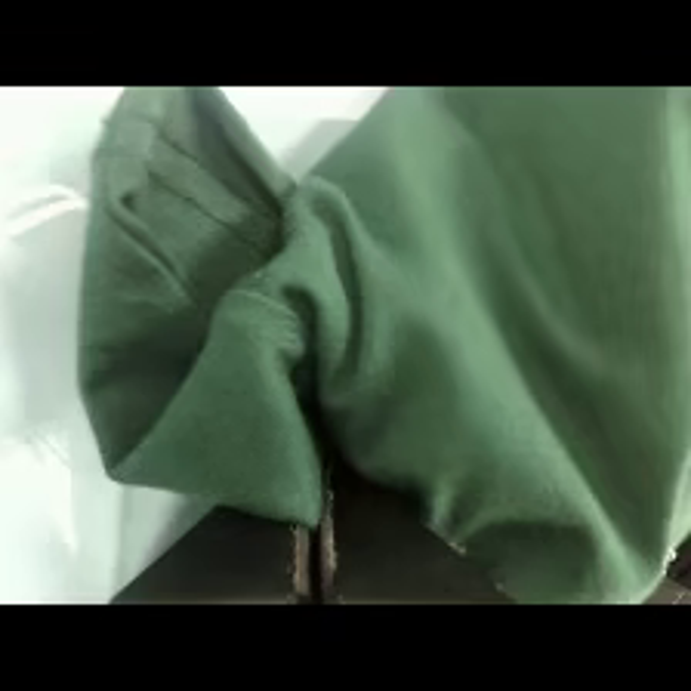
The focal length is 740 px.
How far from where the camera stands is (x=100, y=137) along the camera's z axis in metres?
0.14

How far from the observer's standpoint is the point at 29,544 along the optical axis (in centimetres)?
16.7

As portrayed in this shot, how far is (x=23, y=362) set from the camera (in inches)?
5.80

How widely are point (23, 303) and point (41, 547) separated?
61mm

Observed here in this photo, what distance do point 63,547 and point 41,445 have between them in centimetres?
3.0

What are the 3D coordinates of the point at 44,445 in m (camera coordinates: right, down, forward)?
(-0.059, 0.019, 0.159)

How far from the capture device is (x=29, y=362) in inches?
5.83

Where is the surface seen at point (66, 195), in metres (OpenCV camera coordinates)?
(-0.048, -0.030, 0.139)

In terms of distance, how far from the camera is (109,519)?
7.06 inches

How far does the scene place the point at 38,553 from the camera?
6.67 inches

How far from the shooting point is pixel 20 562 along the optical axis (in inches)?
6.57

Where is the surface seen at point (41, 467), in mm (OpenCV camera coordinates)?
(-61, 24, 161)

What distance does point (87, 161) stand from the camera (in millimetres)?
139

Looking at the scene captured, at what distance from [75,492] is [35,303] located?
0.05 meters

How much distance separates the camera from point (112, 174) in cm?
13.8

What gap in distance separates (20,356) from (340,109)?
91 mm

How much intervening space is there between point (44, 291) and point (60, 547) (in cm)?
6.5
